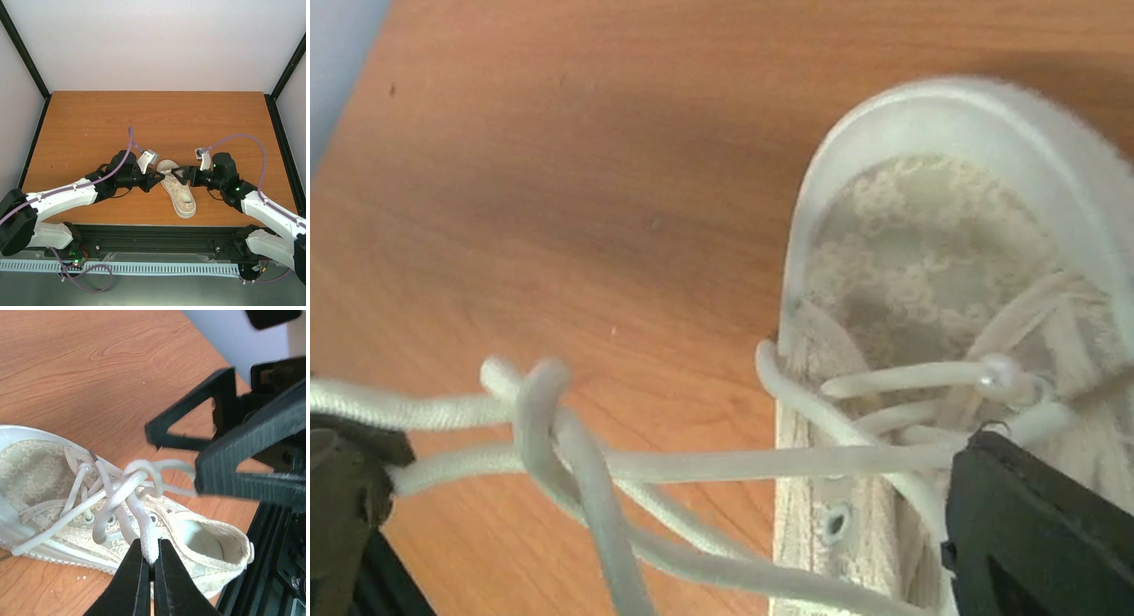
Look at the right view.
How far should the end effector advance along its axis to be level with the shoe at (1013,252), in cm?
Approx. 7.4 cm.

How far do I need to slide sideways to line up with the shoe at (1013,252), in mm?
82 mm to the right.

